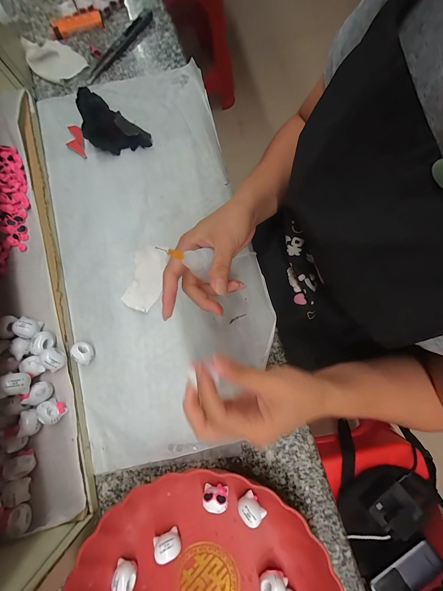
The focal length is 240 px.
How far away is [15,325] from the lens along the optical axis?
265mm

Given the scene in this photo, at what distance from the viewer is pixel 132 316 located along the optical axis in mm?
295

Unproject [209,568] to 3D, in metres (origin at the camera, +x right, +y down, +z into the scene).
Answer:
(-0.012, 0.281, 0.251)

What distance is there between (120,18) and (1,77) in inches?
8.32

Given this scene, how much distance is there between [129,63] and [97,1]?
12.1 cm

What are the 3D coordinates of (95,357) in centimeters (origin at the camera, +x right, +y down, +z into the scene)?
(-14.9, 7.3, 28.8)

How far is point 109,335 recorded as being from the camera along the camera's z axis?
0.293m

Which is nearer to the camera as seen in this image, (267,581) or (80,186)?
(267,581)

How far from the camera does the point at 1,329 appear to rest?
272 millimetres

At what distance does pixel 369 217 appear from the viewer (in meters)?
0.201

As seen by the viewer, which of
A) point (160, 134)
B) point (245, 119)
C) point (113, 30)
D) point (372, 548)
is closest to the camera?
point (160, 134)

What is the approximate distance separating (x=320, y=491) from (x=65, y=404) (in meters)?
0.294

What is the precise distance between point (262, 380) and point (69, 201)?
33.0cm

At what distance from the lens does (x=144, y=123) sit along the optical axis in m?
0.344

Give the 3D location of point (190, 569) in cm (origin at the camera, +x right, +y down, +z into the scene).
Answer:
(-3.2, 28.2, 25.1)

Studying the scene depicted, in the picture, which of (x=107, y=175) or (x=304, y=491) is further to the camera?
(x=107, y=175)

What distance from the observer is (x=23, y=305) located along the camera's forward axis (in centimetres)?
29.5

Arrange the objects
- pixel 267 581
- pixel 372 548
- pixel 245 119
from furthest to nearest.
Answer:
pixel 245 119
pixel 372 548
pixel 267 581

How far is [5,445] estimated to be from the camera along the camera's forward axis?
247 mm

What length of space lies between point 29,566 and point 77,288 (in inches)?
10.00

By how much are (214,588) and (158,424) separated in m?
0.168

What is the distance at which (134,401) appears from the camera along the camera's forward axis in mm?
279
